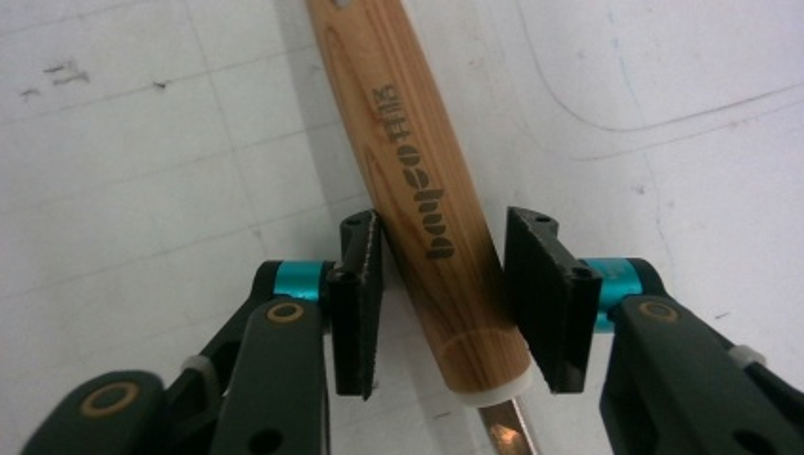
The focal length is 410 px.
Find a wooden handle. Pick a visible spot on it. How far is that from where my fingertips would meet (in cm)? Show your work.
Where the fingertips would meet: pixel (434, 251), depth: about 11.2 cm
Wooden handle: pixel (402, 139), depth: about 8.1 cm
Forward = object depth - fingertip depth = 8.1 - 11.2 = -3.1 cm
Right of the fingertips: about -0.9 cm
Down from the fingertips: about -2.4 cm
Total distance = sqrt(forward^2 + right^2 + down^2) = sqrt((-3.1)^2 + (-0.9)^2 + (-2.4)^2) = 4.0 cm
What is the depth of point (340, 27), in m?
0.09
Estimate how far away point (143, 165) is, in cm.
9.8
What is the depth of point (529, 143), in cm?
10.9
